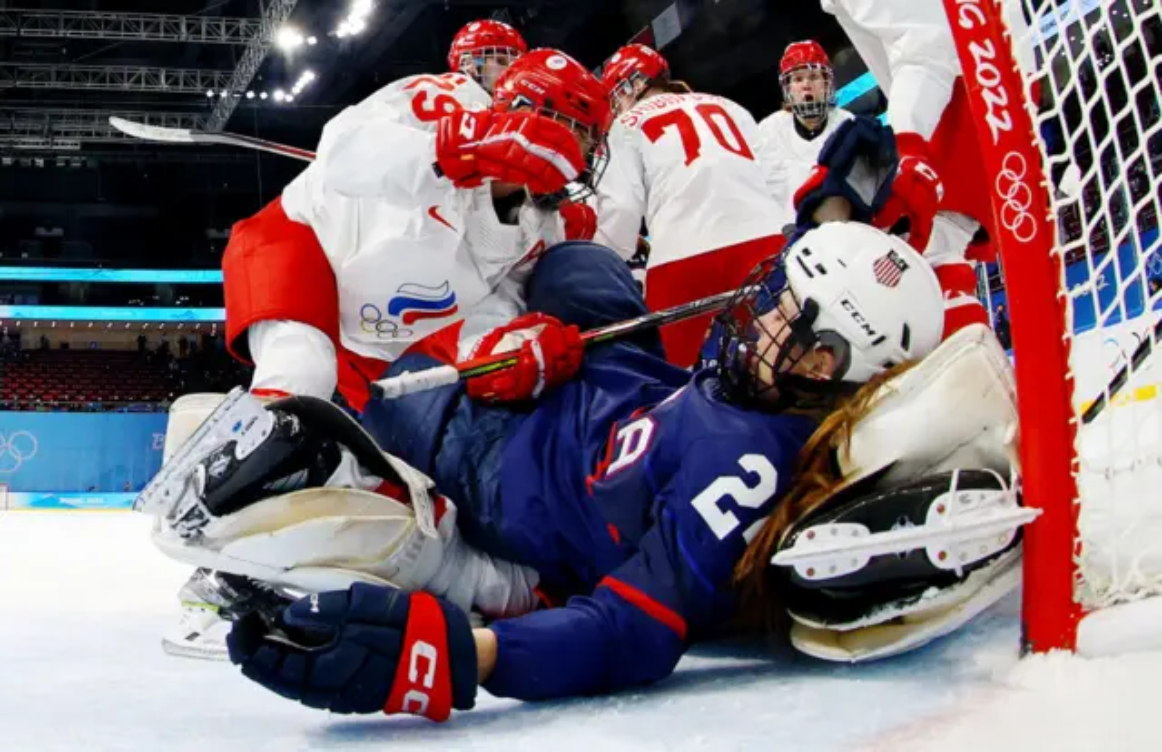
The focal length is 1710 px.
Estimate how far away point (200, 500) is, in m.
2.331
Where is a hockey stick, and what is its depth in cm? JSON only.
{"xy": [511, 356], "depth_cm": 267.0}
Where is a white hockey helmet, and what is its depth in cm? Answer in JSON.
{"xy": [837, 306], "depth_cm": 217.7}
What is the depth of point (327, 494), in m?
2.439
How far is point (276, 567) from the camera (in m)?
2.411
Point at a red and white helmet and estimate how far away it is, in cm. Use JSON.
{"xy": [561, 104], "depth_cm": 286.1}
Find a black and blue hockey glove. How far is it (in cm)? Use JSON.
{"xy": [364, 653], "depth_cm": 193.8}
